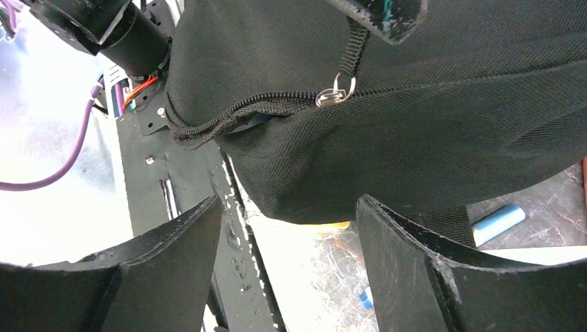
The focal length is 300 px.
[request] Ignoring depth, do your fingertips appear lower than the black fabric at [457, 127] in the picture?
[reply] Yes.
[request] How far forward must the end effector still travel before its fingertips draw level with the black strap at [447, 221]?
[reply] Approximately 2.0 cm.
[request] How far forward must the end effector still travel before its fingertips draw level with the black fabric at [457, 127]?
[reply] Approximately 1.4 cm.
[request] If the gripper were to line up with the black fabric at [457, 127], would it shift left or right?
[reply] For the black fabric at [457, 127], it's right.
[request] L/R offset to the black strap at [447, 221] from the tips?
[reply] It comes to 11.0 cm to the right.
